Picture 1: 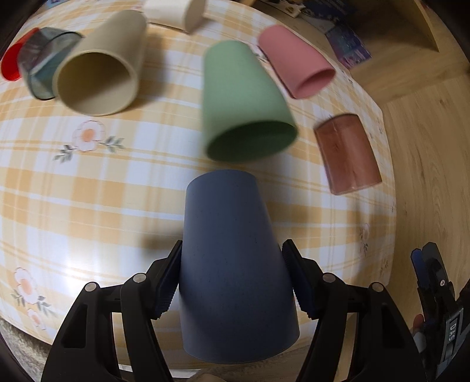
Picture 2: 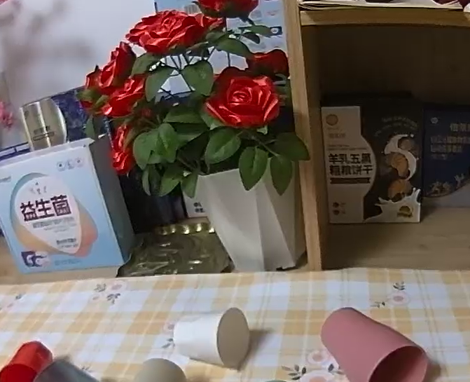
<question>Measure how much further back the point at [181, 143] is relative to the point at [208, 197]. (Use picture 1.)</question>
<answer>4.7 centimetres</answer>
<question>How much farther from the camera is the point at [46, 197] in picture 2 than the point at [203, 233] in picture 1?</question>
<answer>67.1 centimetres</answer>
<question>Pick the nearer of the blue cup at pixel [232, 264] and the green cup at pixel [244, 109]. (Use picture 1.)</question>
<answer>the blue cup</answer>
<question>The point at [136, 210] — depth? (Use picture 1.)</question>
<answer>12.5 centimetres</answer>
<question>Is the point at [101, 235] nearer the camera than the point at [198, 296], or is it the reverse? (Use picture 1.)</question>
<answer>the point at [198, 296]</answer>
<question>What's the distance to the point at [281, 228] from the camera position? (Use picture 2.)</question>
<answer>61.9 centimetres</answer>
